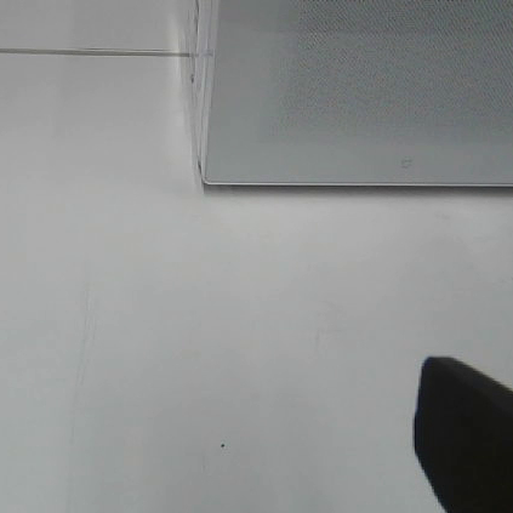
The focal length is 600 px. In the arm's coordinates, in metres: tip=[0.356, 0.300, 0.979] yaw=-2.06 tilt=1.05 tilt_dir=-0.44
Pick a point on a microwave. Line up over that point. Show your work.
Microwave: at (376, 98)
Going straight down, the gripper lands: below the image
Error right in the image ≈ 0.123 m
Error up in the image ≈ 0.283 m
Image right, in the arm's axes = (cos(yaw), sin(yaw)) = (cos(-2.06), sin(-2.06)) = (-0.470, -0.883)
Image up, in the arm's axes = (-sin(yaw), cos(yaw)) = (0.883, -0.470)
Move = error right × image right + error up × image up = 0.123 × (-0.470, -0.883) + 0.283 × (0.883, -0.470) = (0.192, -0.242) m
New position = tip + move = (0.356, 0.300) + (0.192, -0.242) = (0.548, 0.058) m
Length of the move = √(0.192² + (-0.242)²) = 0.309 m
Lined up before the move (within 0.02 m)? 0.309 ≥ 0.02, so no
